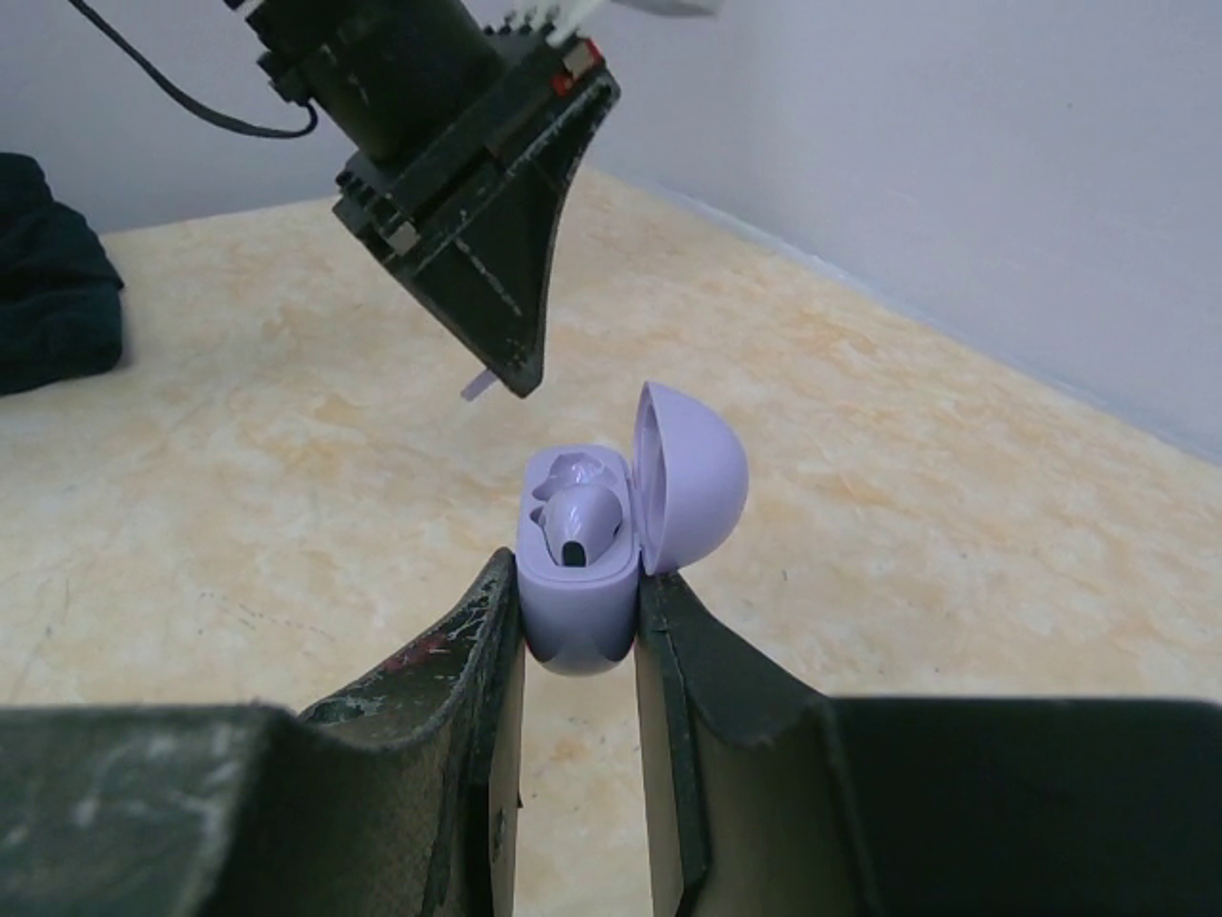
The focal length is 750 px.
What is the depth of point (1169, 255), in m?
0.51
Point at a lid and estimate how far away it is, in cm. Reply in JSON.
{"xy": [690, 459], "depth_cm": 12.0}
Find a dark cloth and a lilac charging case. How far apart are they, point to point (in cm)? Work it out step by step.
Dark cloth: pixel (62, 314), depth ≈ 44.5 cm
Lilac charging case: pixel (600, 520), depth ≈ 12.4 cm
Difference in the image plane ≈ 34.4 cm
Depth difference = 44.5 − 12.4 = 32.1 cm
Straight-line distance = √(difference in the image plane² + depth difference²) = √(34.4² + 32.1²) = 47.1 cm
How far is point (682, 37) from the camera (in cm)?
74.3
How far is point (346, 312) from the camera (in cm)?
54.9
